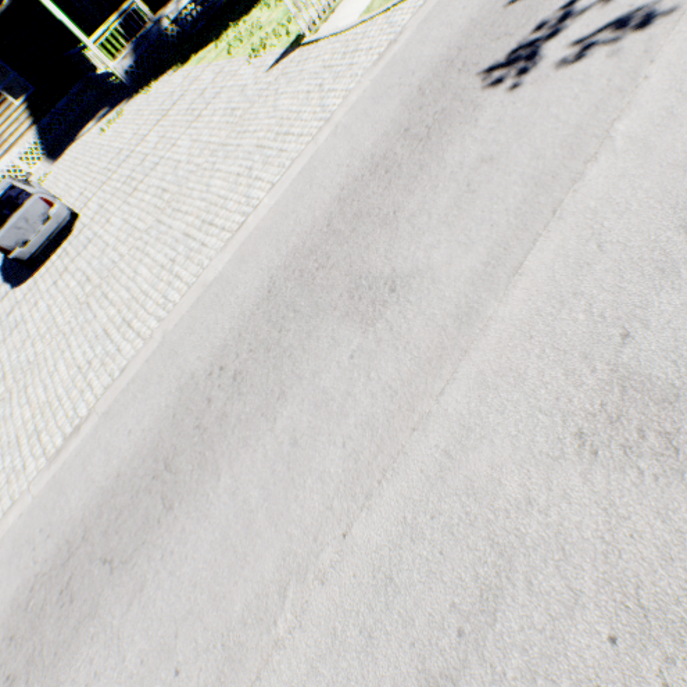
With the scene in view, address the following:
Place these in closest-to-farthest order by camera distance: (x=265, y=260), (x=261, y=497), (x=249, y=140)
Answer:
(x=261, y=497) < (x=265, y=260) < (x=249, y=140)

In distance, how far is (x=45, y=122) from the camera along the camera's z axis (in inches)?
805

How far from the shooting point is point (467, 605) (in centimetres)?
293

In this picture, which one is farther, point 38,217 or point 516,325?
point 38,217

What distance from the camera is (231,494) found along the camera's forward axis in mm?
4537

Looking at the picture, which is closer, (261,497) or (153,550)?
(261,497)

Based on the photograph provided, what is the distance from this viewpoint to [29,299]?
1141 cm

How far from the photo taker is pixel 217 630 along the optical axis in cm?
392

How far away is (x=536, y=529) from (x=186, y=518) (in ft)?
11.2

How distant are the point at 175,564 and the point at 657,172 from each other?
5.62m

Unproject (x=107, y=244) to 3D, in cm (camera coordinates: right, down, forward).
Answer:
(-527, -226, 1030)

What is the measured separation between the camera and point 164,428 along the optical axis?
223 inches

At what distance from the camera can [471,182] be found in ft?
15.4

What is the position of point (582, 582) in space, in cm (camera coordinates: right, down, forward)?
(142, 140, 263)

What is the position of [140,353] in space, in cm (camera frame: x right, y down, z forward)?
(-300, 11, 691)

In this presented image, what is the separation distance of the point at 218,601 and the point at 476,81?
6.48 metres

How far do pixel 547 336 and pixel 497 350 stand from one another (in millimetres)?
407

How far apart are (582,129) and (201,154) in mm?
8249

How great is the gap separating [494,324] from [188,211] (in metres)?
6.86

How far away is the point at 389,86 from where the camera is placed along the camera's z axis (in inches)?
263

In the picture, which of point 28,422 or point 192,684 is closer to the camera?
point 192,684

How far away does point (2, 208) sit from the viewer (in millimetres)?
11694

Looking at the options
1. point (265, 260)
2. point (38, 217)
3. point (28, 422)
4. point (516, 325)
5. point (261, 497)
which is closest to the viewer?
point (516, 325)
